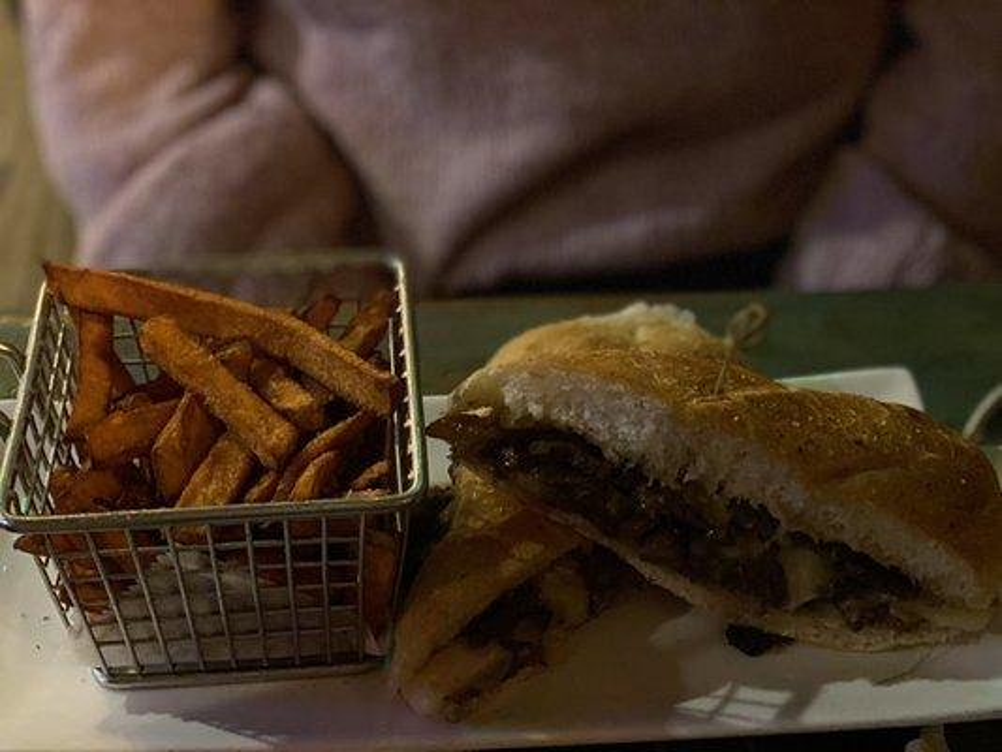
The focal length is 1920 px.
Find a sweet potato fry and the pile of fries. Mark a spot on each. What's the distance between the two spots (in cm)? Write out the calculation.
Sweet potato fry: pixel (230, 324), depth ≈ 54.0 cm
Pile of fries: pixel (219, 408), depth ≈ 51.9 cm
Difference in the image plane ≈ 2.3 cm
Depth difference = 54.0 − 51.9 = 2.1 cm
Distance = √(difference in the image plane² + depth difference²) = √(2.3² + 2.1²) = 3.1 cm
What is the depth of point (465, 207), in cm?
79.7
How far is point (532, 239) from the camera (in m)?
0.802
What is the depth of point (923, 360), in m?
0.684
